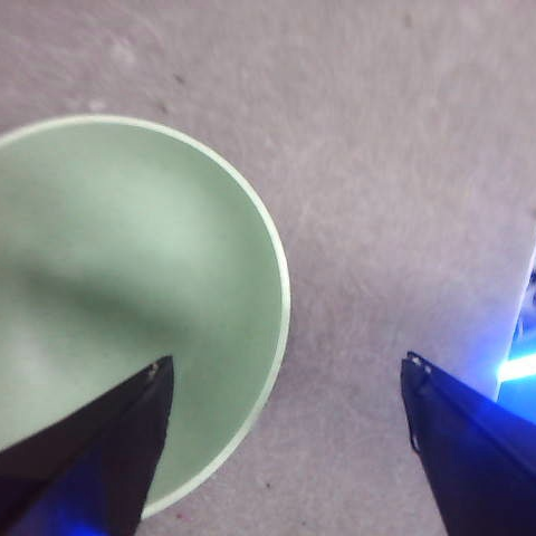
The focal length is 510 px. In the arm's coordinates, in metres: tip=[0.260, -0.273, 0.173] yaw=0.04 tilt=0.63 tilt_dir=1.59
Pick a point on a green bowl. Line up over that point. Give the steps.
Green bowl: at (91, 303)
Where the gripper would land: (284, 391)
Error right in the picture ≈ -0.101 m
Error up in the picture ≈ 0.045 m
Picture right, in the arm's axes = (cos(yaw), sin(yaw)) = (cos(0.04), sin(0.04)) = (0.999, 0.040)
Picture up, in the arm's axes = (-sin(yaw), cos(yaw)) = (-0.040, 0.999)
Move = error right × picture right + error up × picture up = -0.101 × (0.999, 0.040) + 0.045 × (-0.040, 0.999) = (-0.103, 0.041) m
New position = tip + move = (0.260, -0.273) + (-0.103, 0.041) = (0.157, -0.232) m
Distance to move = √((-0.103)² + 0.041²) = 0.111 m
Lined up before the move (within 0.02 m)? 0.111 ≥ 0.02, so no
